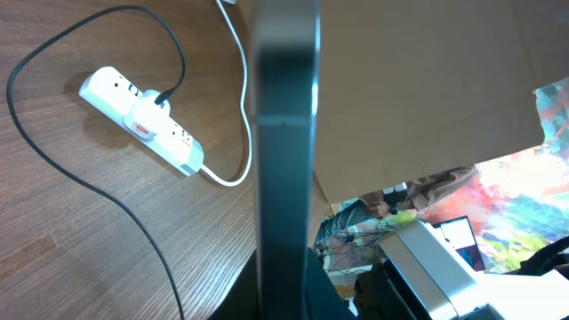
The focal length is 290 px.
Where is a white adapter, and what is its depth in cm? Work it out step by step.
Location: (127, 105)
Edges: (92, 74), (203, 157)
Apparent size = √((203 − 92)² + (157 − 74)²) = 139 px
True size ≈ 20.3 cm
Distance from the camera = focal length × true size / apparent size = 290 × 20.3 / 139 = 42.4 cm
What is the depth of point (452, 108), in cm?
80.4
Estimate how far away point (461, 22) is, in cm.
72.4
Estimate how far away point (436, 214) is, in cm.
231.2
